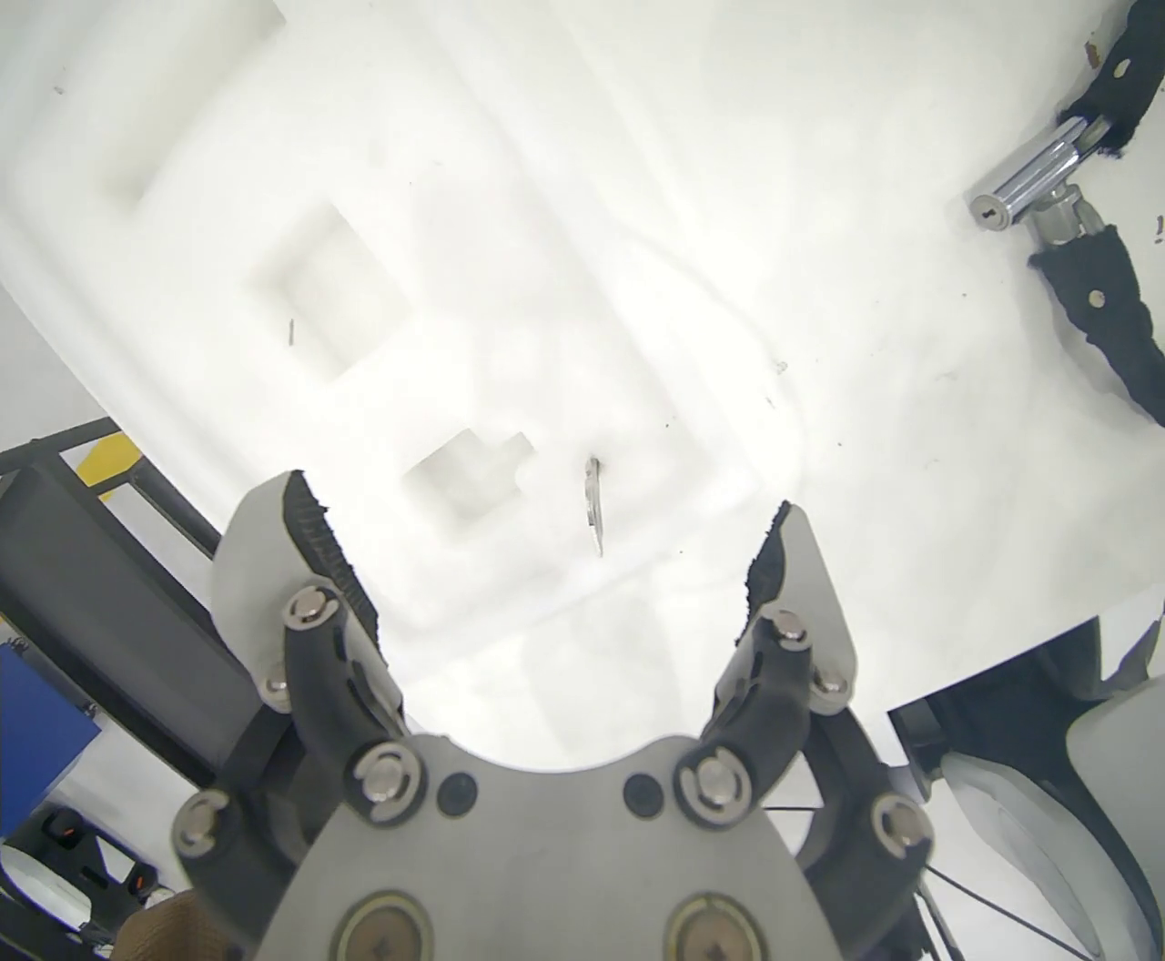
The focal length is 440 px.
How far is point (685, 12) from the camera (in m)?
0.143
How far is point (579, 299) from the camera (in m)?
0.144
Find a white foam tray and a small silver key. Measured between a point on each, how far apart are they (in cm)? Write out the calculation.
White foam tray: at (229, 162), depth ≈ 13.6 cm
Small silver key: at (593, 503), depth ≈ 17.0 cm
Difference across the image ≈ 17.0 cm
Depth difference = 17.0 - 13.6 = 3.4 cm
Straight-line distance = √(difference across the image² + depth difference²) = √(17.0² + 3.4²) = 17.3 cm
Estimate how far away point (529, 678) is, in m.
0.272
